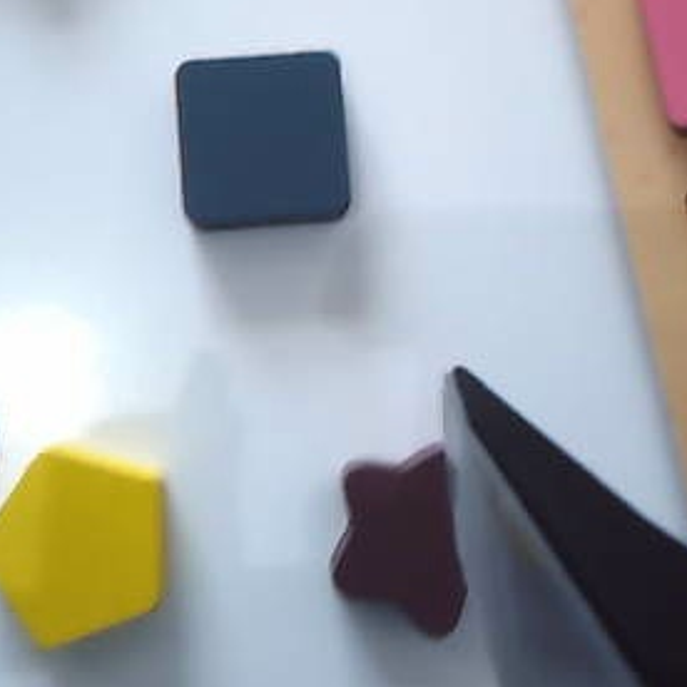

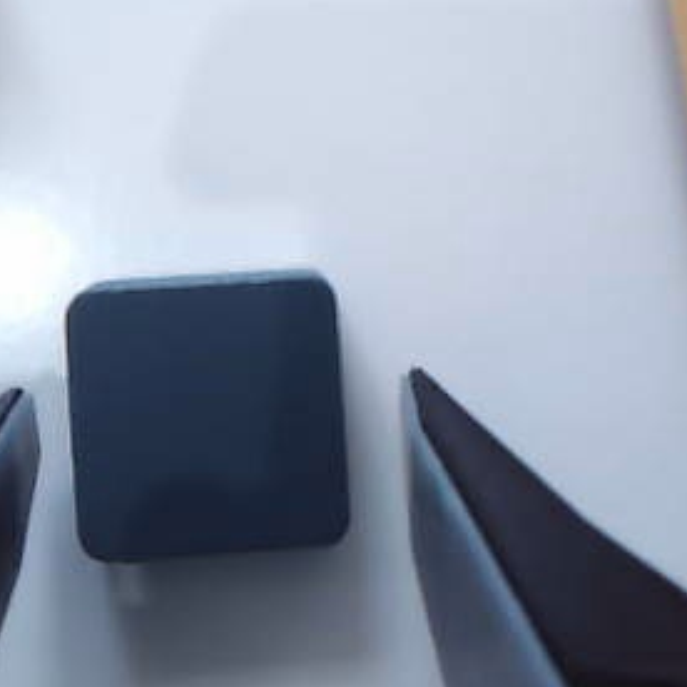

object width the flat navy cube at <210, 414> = 3 cm
